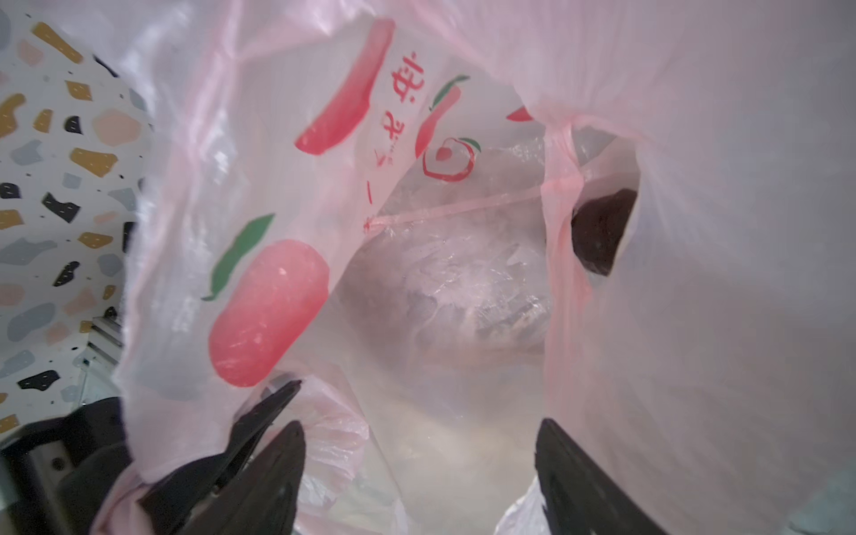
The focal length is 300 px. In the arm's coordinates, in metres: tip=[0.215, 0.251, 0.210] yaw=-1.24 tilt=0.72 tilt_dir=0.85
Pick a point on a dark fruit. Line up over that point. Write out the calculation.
Dark fruit: pixel (602, 232)
Going straight down, the gripper lands at: (505, 353)
Gap right in the picture ≈ 0.076 m
Gap up in the picture ≈ 0.085 m
Picture right, in the arm's axes = (cos(yaw), sin(yaw)) = (cos(-1.24), sin(-1.24)) = (0.325, -0.946)
Picture up, in the arm's axes = (-sin(yaw), cos(yaw)) = (0.946, 0.325)
Move = gap right · picture right + gap up · picture up = 0.076 · (0.325, -0.946) + 0.085 · (0.946, 0.325) = (0.105, -0.044) m
Target = tip + move = (0.215, 0.251) + (0.105, -0.044) = (0.320, 0.207) m
Length of the move = √(0.105² + (-0.044)²) = 0.114 m
Lined up before the move (within 0.02 m)? 0.114 ≥ 0.02, so no
